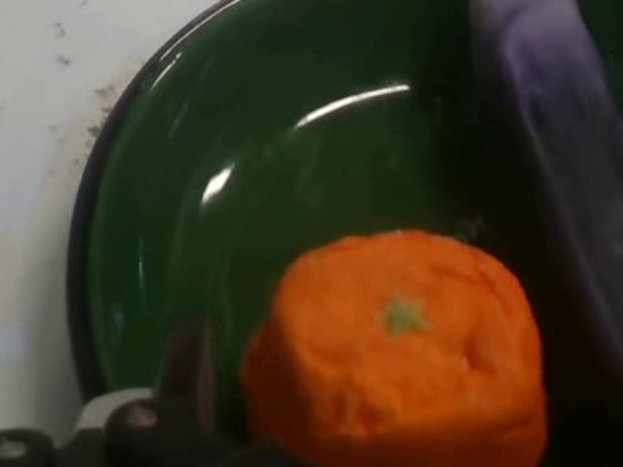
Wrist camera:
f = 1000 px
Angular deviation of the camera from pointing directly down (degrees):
37°
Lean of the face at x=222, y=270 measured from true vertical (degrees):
74°
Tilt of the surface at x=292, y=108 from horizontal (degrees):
40°
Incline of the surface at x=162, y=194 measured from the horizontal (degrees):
51°
